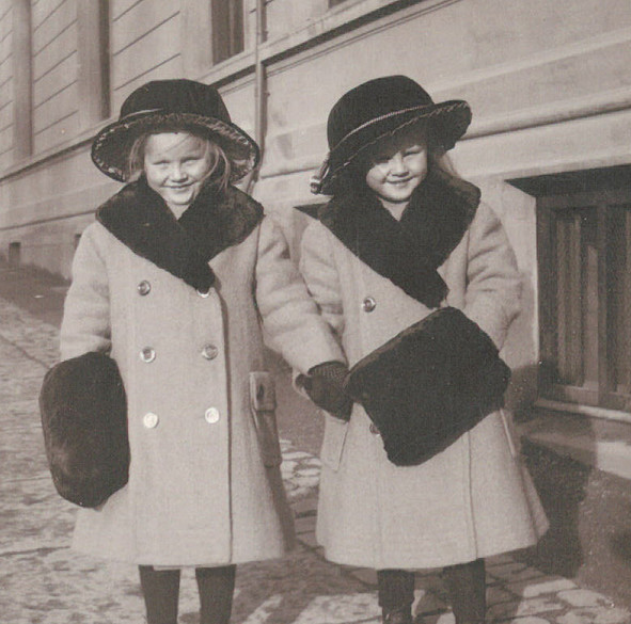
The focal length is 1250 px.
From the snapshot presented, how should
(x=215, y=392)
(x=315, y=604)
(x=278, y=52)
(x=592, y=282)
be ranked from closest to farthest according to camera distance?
(x=215, y=392)
(x=315, y=604)
(x=592, y=282)
(x=278, y=52)

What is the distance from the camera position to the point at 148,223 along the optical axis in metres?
3.02

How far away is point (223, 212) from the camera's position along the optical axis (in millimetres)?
3065

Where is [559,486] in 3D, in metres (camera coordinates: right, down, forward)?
(0.95, 0.68, 4.93)

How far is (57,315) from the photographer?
10.9 meters

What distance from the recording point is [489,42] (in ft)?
19.4

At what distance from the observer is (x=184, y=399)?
2992 millimetres

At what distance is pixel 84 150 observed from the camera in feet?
43.0

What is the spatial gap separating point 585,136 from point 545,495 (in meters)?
1.45

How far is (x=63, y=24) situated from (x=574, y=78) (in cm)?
1016

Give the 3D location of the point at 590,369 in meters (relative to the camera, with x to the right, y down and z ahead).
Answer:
(1.20, 0.25, 5.55)

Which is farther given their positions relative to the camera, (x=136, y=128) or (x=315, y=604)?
(x=315, y=604)

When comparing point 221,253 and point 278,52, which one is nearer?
point 221,253

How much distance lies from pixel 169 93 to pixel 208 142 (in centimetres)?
16

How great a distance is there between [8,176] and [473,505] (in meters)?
14.8

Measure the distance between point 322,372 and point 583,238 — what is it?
9.28 feet

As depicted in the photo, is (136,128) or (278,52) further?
(278,52)

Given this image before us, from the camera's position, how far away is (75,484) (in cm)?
297

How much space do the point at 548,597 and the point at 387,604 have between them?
85 centimetres

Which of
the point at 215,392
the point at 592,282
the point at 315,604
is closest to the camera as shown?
the point at 215,392

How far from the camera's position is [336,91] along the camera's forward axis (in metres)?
7.57

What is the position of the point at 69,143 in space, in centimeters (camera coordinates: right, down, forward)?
(-270, -186, 1363)

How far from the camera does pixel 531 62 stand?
553 centimetres
